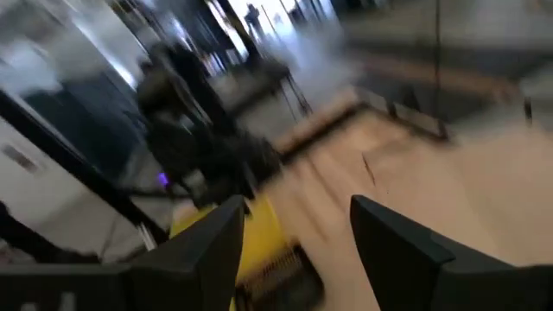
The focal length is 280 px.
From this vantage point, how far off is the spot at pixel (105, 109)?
3.652 m
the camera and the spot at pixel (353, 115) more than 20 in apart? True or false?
true
